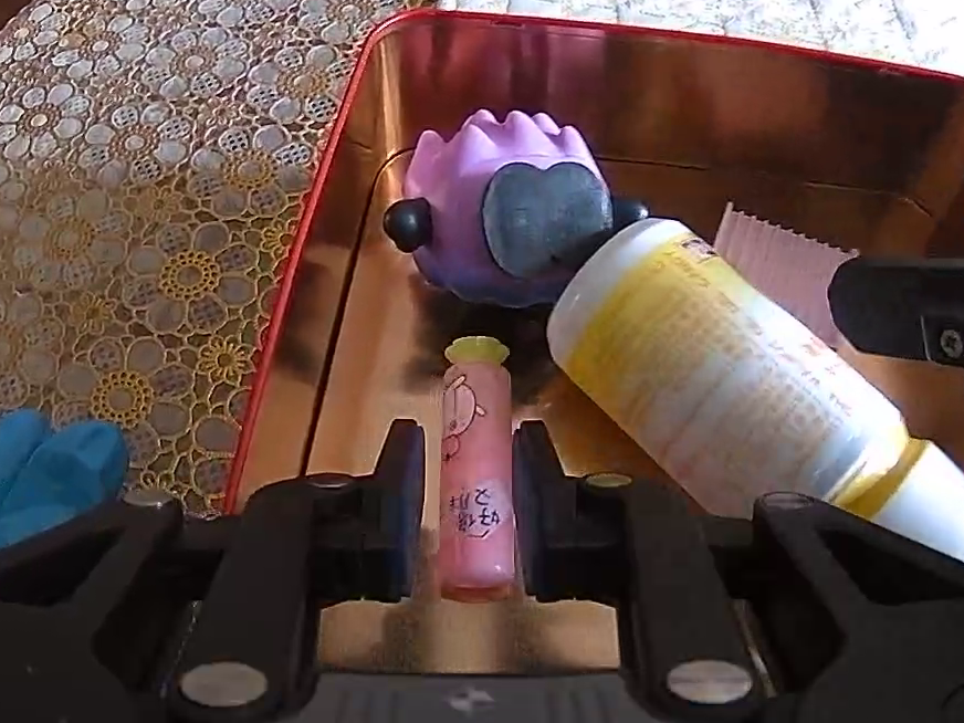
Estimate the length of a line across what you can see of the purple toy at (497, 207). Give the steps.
Actual size ≈ 5.1 cm
Endpoints: (423, 275), (579, 134)
Size in the image = sqrt((579 - 423)^2 + (275 - 134)^2) = 210 px
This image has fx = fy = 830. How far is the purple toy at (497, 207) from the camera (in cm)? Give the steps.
Depth = focal length * actual size / size in the image = 830 * 5.1 / 210 = 20.2 cm
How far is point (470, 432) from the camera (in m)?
0.14
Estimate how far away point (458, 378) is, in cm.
14.3
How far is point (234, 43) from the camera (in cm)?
31.6
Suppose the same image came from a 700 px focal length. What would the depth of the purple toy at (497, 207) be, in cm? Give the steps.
Depth = focal length * actual size / size in the image = 700 * 5.1 / 210 = 17.0 cm
